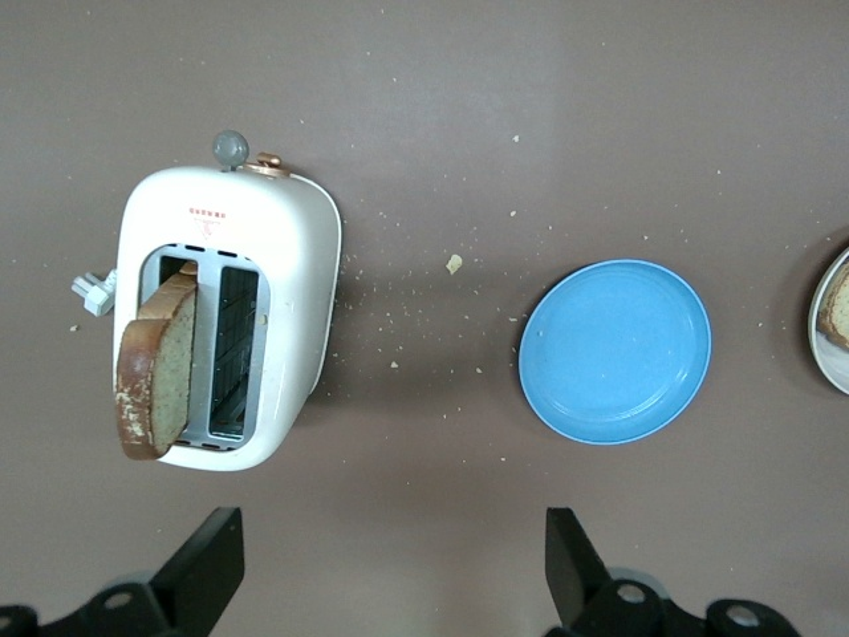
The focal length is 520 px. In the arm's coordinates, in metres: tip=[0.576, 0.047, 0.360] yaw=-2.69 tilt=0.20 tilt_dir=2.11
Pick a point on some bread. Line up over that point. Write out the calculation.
Bread: at (154, 357)
Going straight down, the gripper lands at: (410, 282)
Error right in the image ≈ -0.145 m
Error up in the image ≈ 0.007 m, after correcting for the viewing angle (in raw pixels, the point is below the landing spot)
Image right, in the arm's axes = (cos(yaw), sin(yaw)) = (cos(-2.69), sin(-2.69)) = (-0.900, -0.436)
Image up, in the arm's axes = (-sin(yaw), cos(yaw)) = (0.436, -0.900)
Move = error right × image right + error up × image up = -0.145 × (-0.900, -0.436) + 0.007 × (0.436, -0.900) = (0.134, 0.057) m
Goal = tip + move = (0.576, 0.047) + (0.134, 0.057) = (0.710, 0.104) m
Distance to move = √(0.134² + 0.057²) = 0.146 m
Lined up to begin with (within 0.02 m)? 0.146 ≥ 0.02, so no
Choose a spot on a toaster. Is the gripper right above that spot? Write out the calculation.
Toaster: at (252, 226)
Going straight down, the gripper lands at: (410, 282)
Error right in the image ≈ -0.101 m
Error up in the image ≈ 0.074 m
Image right, in the arm's axes = (cos(yaw), sin(yaw)) = (cos(-2.69), sin(-2.69)) = (-0.900, -0.436)
Image up, in the arm's axes = (-sin(yaw), cos(yaw)) = (0.436, -0.900)
Move = error right × image right + error up × image up = -0.101 × (-0.900, -0.436) + 0.074 × (0.436, -0.900) = (0.123, -0.023) m
Goal = tip + move = (0.576, 0.047) + (0.123, -0.023) = (0.699, 0.024) m
Distance to move = √(0.123² + (-0.023)²) = 0.125 m
Lined up (within 0.02 m)? 0.125 ≥ 0.02, so no
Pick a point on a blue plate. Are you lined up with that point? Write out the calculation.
Blue plate: at (614, 354)
Going straight down, the gripper lands at: (410, 282)
Error right in the image ≈ 0.212 m
Error up in the image ≈ -0.084 m
Image right, in the arm's axes = (cos(yaw), sin(yaw)) = (cos(-2.69), sin(-2.69)) = (-0.900, -0.436)
Image up, in the arm's axes = (-sin(yaw), cos(yaw)) = (0.436, -0.900)
Move = error right × image right + error up × image up = 0.212 × (-0.900, -0.436) + (-0.084) × (0.436, -0.900) = (-0.227, -0.017) m
Goal = tip + move = (0.576, 0.047) + (-0.227, -0.017) = (0.349, 0.030) m
Distance to move = √((-0.227)² + (-0.017)²) = 0.228 m
Lined up (within 0.02 m)? 0.228 ≥ 0.02, so no
